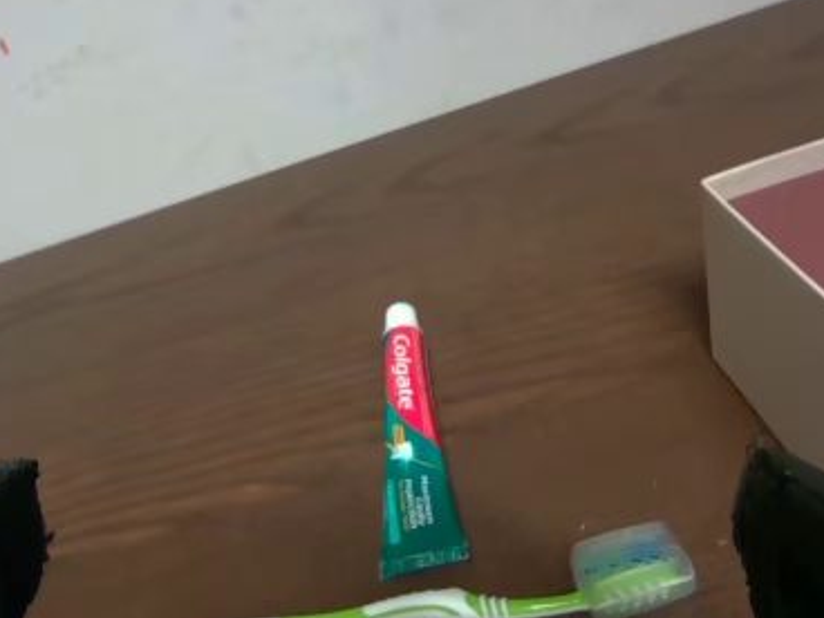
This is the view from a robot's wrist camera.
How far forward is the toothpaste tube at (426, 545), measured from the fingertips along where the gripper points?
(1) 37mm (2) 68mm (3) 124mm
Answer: 3
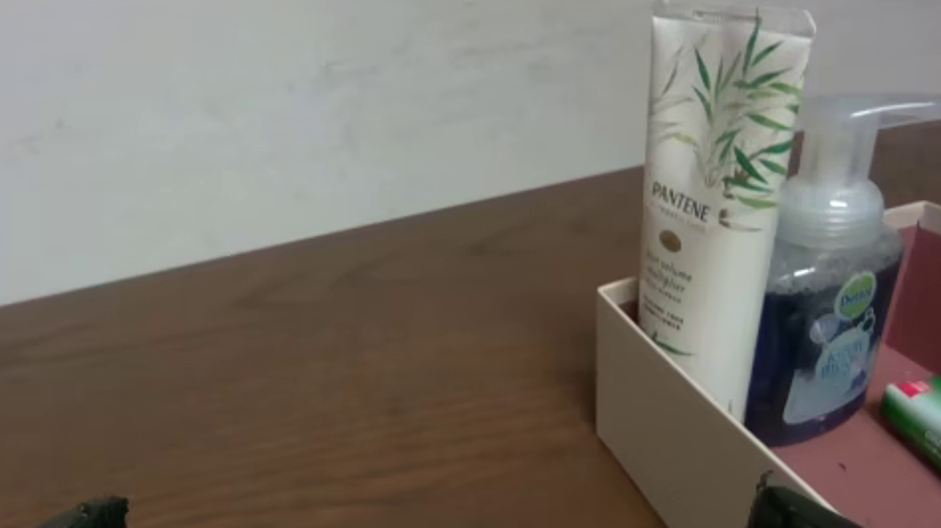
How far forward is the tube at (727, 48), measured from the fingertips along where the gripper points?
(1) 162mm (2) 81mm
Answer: 1
